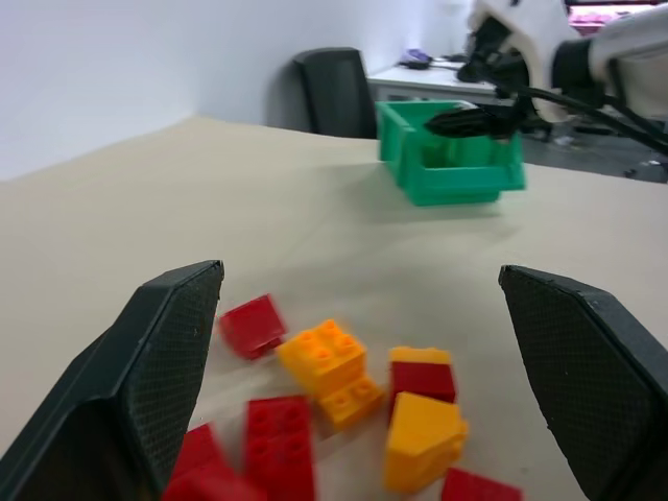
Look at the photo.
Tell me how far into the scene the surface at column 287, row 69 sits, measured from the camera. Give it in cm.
97.4 cm or so.
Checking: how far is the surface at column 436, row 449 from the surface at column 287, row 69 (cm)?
Roughly 96.0 cm in a straight line.
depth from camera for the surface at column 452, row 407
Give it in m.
Depth: 0.201 m.
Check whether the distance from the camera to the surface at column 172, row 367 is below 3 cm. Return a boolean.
false
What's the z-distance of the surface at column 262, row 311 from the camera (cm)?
The depth is 28.6 cm.
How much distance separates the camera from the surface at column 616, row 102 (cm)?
I'd say 28.0 cm.
